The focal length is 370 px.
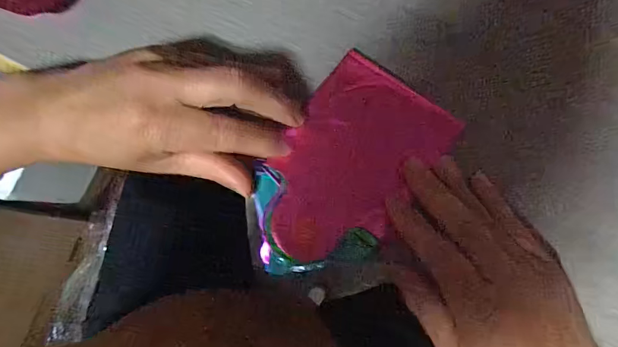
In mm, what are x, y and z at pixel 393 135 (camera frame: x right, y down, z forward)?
(54, -25, 239)

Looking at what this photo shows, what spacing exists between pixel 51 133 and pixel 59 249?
70.9 cm

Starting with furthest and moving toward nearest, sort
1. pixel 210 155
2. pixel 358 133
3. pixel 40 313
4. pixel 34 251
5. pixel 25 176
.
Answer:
pixel 40 313, pixel 34 251, pixel 25 176, pixel 358 133, pixel 210 155

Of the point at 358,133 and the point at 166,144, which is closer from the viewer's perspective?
the point at 166,144

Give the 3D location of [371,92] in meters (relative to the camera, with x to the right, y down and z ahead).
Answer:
(0.041, -0.052, 0.241)

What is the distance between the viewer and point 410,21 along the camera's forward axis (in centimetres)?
31.4

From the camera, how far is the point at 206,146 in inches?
8.42

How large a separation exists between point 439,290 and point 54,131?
238 millimetres

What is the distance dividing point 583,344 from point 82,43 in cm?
35.0

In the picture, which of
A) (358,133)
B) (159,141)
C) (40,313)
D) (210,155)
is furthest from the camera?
(40,313)

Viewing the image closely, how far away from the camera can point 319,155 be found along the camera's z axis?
236 millimetres

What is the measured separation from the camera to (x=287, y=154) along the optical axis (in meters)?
0.23

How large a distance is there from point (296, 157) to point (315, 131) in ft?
0.07

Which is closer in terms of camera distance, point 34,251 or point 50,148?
point 50,148

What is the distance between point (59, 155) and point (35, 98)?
0.03m

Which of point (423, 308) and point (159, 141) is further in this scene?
point (423, 308)

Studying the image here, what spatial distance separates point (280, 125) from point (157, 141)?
69mm

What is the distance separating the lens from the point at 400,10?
0.31 meters

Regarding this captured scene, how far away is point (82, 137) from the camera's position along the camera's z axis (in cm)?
20.4

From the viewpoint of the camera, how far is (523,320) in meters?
0.20

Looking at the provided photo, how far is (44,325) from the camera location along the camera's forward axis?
0.80 m

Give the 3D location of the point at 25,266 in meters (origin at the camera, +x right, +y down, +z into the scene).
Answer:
(-0.515, 0.169, 0.677)

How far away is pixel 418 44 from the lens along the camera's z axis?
12.56 inches
